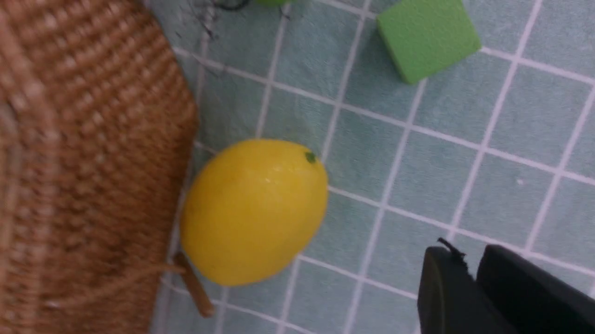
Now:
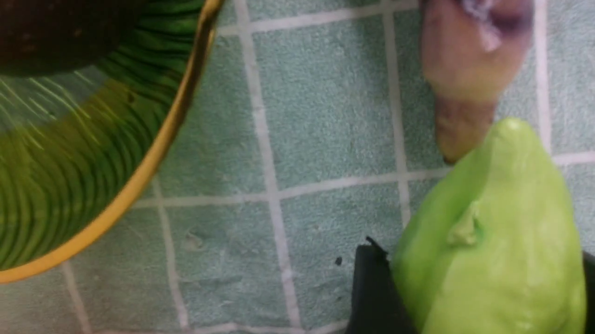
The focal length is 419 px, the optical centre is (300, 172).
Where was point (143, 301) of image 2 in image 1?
out of view
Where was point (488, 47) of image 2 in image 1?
out of view
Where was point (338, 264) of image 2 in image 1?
out of view
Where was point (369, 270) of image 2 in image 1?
on the gripper
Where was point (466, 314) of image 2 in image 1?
out of view
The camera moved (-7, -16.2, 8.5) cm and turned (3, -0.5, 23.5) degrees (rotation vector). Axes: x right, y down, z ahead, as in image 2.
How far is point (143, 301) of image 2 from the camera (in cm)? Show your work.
Match in image 1: out of view, so can't triangulate
Depth by eye ≈ 15.3 cm
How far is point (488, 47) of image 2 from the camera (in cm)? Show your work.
Match in image 1: out of view, so can't triangulate
Depth by eye ≈ 10.0 cm
